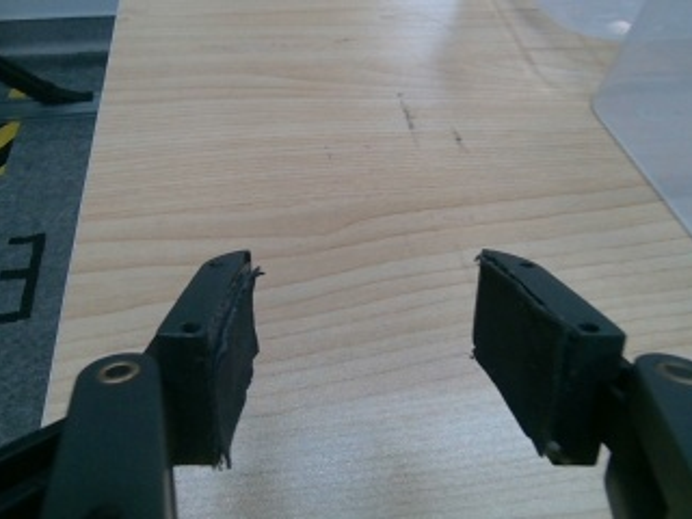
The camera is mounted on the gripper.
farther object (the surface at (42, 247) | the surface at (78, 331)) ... The surface at (42, 247)
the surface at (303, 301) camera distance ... 0.166 m
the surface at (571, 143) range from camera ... 0.233 m
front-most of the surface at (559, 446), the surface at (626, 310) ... The surface at (559, 446)
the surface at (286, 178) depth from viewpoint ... 0.202 m
